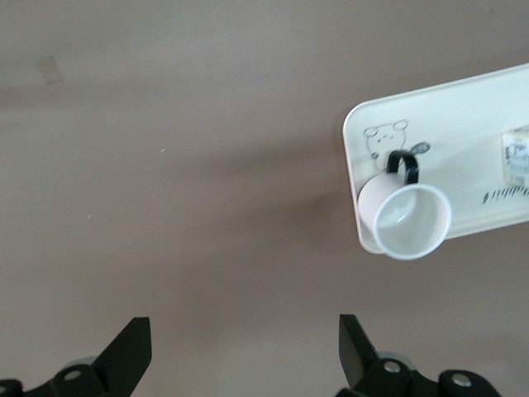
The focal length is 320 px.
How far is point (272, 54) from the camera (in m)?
0.39
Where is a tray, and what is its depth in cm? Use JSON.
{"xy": [452, 123], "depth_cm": 42.5}
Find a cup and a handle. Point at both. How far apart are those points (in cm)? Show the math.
Cup: pixel (407, 215), depth ≈ 46.5 cm
Handle: pixel (410, 163), depth ≈ 37.1 cm
Offset across the image ≈ 7.4 cm
Depth offset = 46.5 − 37.1 = 9.4 cm
Distance = √(offset across the image² + depth offset²) = √(7.4² + 9.4²) = 12.0 cm
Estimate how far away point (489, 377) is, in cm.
56.8
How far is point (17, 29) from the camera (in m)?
0.38
